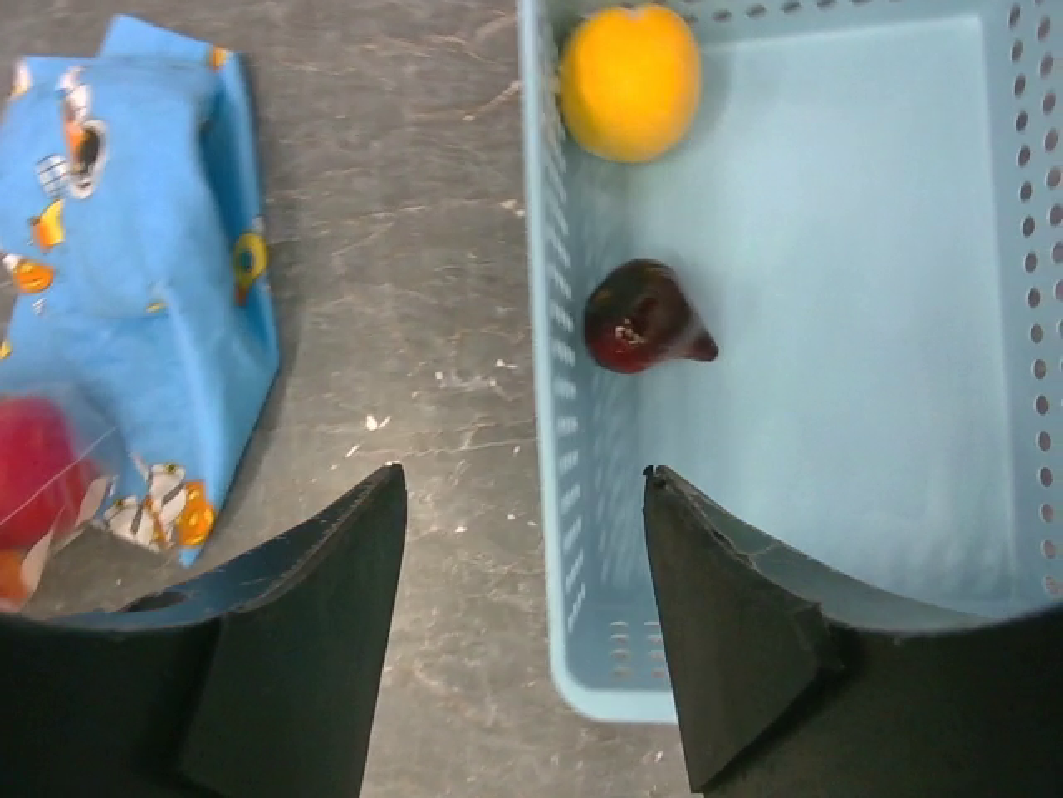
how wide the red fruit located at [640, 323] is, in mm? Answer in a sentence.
Width-wise, the red fruit located at [640, 323] comes in at 45 millimetres.
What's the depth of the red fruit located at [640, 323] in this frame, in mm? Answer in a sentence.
The distance from the camera to the red fruit located at [640, 323] is 268 millimetres.
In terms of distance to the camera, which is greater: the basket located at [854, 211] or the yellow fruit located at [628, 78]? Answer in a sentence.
As for the basket located at [854, 211] and the yellow fruit located at [628, 78], the farther away is the basket.
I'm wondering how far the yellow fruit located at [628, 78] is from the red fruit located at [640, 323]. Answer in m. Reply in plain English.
Straight-line distance, the red fruit located at [640, 323] to the yellow fruit located at [628, 78]: 0.097 metres.
